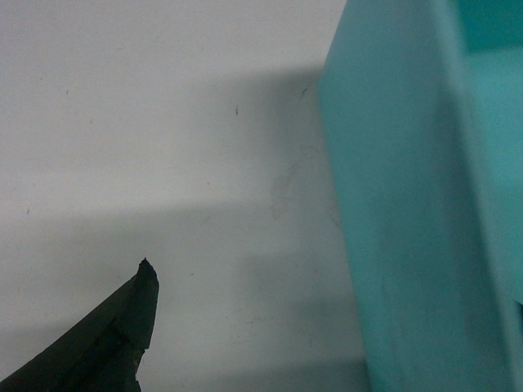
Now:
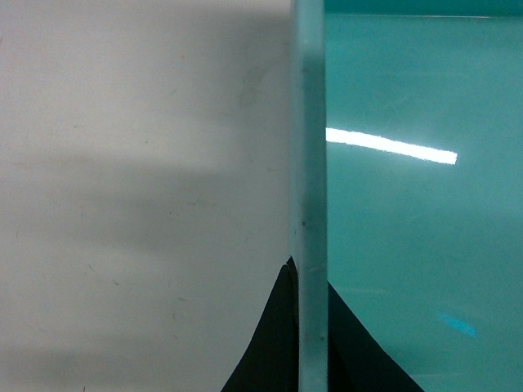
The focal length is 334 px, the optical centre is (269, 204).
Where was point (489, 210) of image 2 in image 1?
out of view
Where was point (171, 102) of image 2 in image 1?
[211, 228]
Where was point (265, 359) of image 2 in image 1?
on the gripper
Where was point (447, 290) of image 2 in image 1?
out of view
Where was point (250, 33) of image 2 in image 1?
[272, 144]
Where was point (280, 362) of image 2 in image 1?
on the gripper
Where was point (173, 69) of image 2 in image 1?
[206, 195]
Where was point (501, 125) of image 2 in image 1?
out of view
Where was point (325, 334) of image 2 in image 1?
on the gripper
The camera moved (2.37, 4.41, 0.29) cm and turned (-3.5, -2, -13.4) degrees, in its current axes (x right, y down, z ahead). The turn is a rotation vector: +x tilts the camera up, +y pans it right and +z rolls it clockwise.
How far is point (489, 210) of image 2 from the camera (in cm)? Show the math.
Match in image 1: out of view, so can't triangulate
Depth by eye: about 14.8 cm
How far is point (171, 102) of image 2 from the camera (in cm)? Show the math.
Match in image 1: (211, 228)
Lens distortion: small
With the camera's turn undone = (211, 228) rotated by (3.5, 2, 13.4) degrees = (221, 195)
Disparity in y = 195 - 102 = 93 px
Pixels from centre = 195 - 204 = -9 px
Depth = (focal length * move down - pixels from centre * move ahead) / disparity = (334 * 4.41 - (-9) * 0.29) / 93 = (1472.94 - (-2.61)) / 93 = 1475.55 / 93 = 15.9 cm
